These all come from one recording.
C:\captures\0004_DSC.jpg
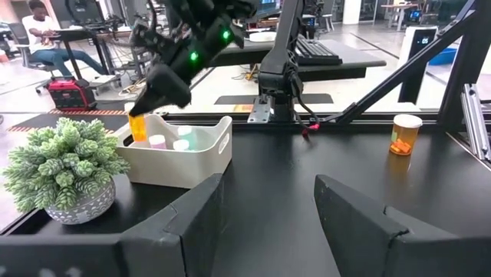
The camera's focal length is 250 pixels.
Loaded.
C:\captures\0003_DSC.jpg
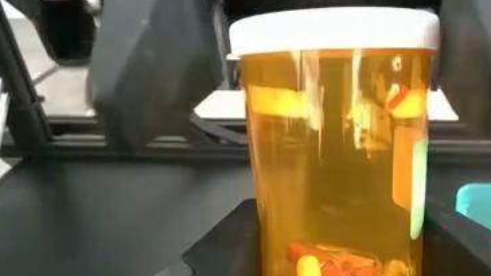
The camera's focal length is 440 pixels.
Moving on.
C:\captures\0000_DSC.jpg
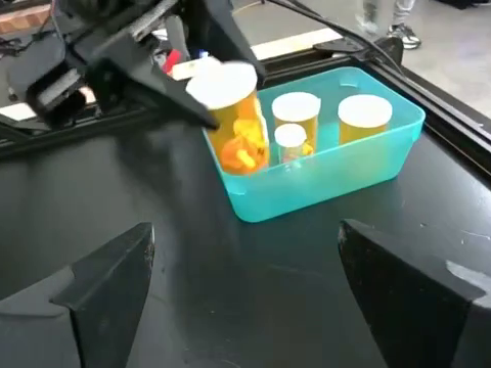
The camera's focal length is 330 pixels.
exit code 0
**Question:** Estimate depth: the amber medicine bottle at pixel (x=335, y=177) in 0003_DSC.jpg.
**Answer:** The amber medicine bottle at pixel (x=335, y=177) in 0003_DSC.jpg sits about 8 cm away.

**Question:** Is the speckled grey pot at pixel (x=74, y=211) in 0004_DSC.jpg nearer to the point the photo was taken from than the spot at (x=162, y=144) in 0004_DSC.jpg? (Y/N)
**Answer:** Y

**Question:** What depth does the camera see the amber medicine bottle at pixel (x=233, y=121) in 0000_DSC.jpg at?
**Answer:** Looks like 21 cm.

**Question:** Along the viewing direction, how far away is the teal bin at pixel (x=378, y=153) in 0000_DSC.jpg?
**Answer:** Close to 30 cm.

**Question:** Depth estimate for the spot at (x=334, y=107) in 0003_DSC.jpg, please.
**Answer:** It's roughly 8 cm from the lens.

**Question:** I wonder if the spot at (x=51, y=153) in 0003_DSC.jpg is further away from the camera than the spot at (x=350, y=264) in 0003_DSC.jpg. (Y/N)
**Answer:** Y

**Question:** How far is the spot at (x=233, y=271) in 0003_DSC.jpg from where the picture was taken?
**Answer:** Approximately 7 cm.

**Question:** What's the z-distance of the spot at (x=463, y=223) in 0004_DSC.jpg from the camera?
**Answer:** Around 32 cm.

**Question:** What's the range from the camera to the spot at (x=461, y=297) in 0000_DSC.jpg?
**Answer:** Roughly 7 cm from the viewpoint.

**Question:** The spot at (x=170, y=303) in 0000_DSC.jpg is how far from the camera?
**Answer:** Approximately 26 cm.

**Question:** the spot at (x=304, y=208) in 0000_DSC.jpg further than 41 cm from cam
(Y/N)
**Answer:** N

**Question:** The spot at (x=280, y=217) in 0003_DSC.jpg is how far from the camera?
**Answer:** I'd estimate 9 cm.

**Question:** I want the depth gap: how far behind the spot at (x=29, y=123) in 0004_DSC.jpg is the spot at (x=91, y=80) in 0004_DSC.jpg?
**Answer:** Depth difference is 69 cm.

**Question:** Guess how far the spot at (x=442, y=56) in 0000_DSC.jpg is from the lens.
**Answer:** 218 cm, roughly.

